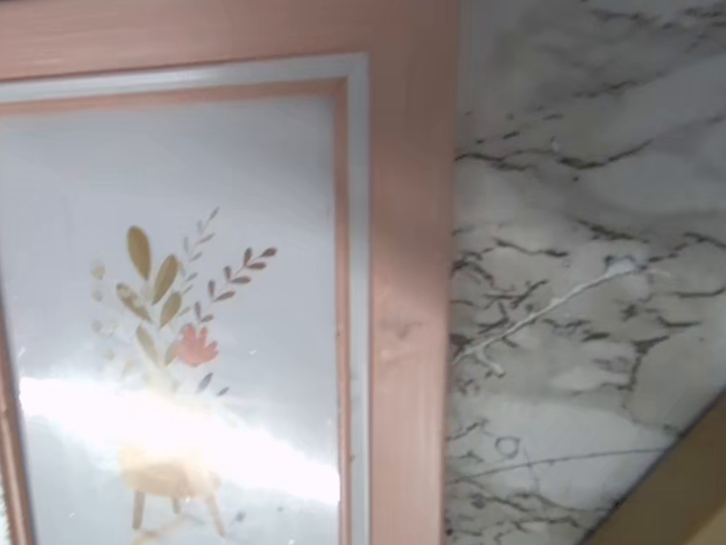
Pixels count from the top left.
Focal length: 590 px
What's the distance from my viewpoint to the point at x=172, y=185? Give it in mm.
The distance from the camera to the point at x=172, y=185 is 135 millimeters.

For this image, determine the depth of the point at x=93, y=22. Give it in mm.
The z-distance from the camera to the point at x=93, y=22 is 120 millimeters.

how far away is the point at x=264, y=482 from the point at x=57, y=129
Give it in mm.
The segment joining the point at x=57, y=129 and the point at x=264, y=482 has a length of 100 millimeters.

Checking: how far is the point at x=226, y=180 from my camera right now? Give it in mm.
The point at x=226, y=180 is at a depth of 135 millimeters.

